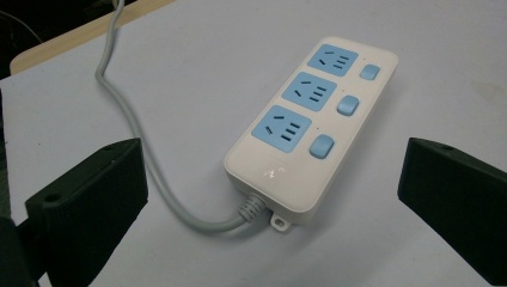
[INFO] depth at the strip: 0.189 m
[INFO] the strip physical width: 0.070 m
